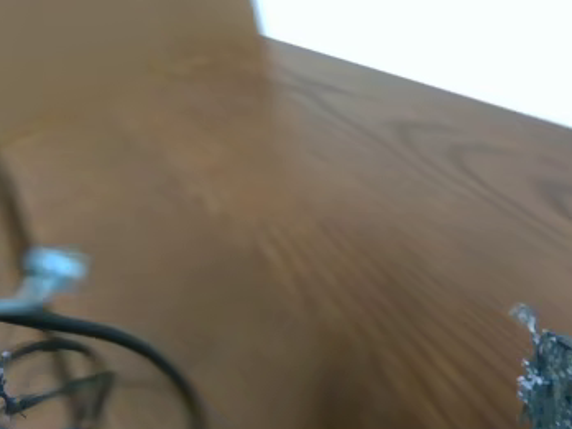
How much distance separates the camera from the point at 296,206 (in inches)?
21.98

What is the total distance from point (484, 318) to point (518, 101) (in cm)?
32.2

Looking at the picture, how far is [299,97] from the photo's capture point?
0.781 metres

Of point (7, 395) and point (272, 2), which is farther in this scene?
point (272, 2)

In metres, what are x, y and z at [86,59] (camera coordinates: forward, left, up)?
(0.921, 0.358, 0.277)

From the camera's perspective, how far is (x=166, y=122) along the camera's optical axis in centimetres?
81.5

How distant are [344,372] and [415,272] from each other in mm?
112

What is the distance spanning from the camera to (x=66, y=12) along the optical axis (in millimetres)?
872

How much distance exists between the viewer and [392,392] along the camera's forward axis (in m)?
0.363

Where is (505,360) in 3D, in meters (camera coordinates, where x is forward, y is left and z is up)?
(0.366, -0.144, -0.096)

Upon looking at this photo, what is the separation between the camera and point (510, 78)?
24.01 inches

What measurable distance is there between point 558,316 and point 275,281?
0.217m

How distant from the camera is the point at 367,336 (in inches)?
15.90

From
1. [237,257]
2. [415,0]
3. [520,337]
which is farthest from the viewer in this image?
[415,0]

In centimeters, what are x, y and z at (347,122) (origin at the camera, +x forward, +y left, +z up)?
(68.6, -7.7, 11.8)

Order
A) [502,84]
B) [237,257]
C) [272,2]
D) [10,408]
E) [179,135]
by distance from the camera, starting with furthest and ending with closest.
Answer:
1. [272,2]
2. [179,135]
3. [502,84]
4. [237,257]
5. [10,408]

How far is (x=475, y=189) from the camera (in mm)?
520

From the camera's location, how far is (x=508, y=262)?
1.431 feet

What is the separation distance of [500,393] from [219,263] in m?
0.263

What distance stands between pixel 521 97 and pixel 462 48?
0.096 m

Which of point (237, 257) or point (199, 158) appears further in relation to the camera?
point (199, 158)

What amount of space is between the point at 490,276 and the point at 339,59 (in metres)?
0.543

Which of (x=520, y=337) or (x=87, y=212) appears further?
(x=87, y=212)
